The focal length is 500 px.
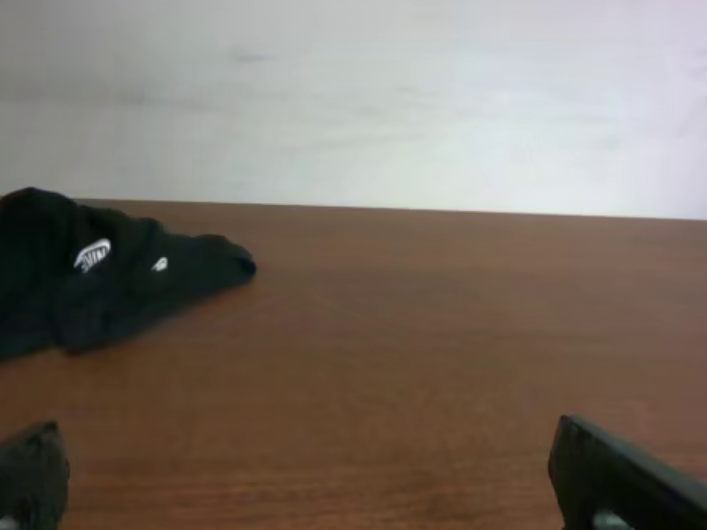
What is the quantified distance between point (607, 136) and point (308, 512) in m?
0.565

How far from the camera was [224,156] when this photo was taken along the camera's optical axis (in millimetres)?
580

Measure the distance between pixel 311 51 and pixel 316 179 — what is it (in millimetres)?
145

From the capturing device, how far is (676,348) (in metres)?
0.436

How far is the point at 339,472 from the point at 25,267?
299mm

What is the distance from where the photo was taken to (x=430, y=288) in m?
0.476

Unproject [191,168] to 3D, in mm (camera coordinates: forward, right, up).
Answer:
(582, -193, 115)

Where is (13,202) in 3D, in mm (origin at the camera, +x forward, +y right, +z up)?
(414, -299, 55)

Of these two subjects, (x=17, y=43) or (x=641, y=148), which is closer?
(x=17, y=43)

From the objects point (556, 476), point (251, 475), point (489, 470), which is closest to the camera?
point (556, 476)

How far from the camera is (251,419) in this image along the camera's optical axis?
12.30 inches

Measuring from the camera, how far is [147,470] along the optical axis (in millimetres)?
271

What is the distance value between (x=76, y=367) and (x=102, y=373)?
0.020 m

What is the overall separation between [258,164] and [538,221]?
0.354 m

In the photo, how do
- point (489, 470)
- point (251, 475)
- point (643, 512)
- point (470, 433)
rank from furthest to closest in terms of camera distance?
1. point (470, 433)
2. point (489, 470)
3. point (251, 475)
4. point (643, 512)

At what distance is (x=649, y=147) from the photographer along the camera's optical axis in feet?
2.092

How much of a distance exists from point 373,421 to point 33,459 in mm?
263

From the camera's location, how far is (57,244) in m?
0.407

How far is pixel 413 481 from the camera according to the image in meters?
0.289

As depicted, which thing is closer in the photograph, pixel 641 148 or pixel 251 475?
pixel 251 475

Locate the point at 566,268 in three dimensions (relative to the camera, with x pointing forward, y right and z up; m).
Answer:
(0.539, 0.220, -0.004)

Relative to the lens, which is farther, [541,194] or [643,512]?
[541,194]

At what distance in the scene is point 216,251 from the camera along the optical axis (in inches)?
17.85
